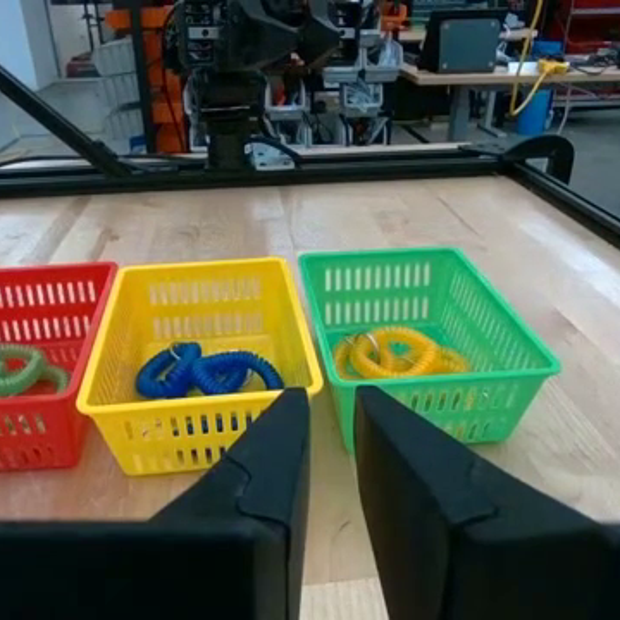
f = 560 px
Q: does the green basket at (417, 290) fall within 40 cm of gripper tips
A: yes
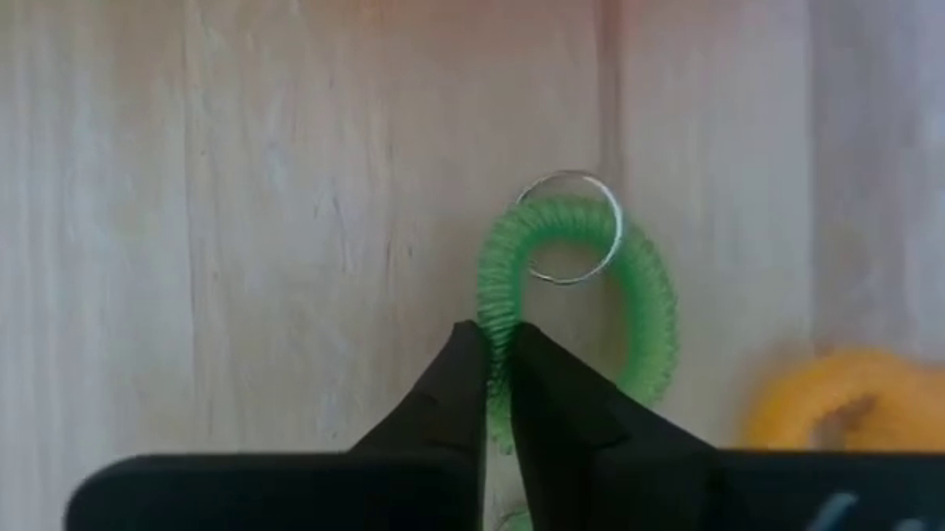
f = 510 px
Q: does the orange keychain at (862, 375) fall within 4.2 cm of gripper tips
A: no
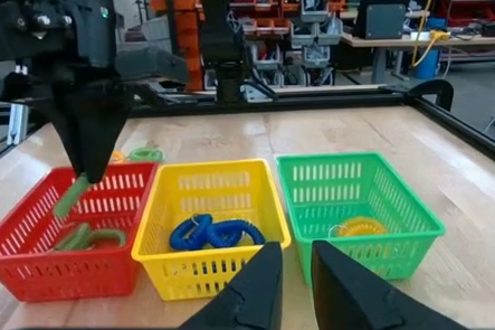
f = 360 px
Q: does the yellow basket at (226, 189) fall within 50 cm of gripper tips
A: yes
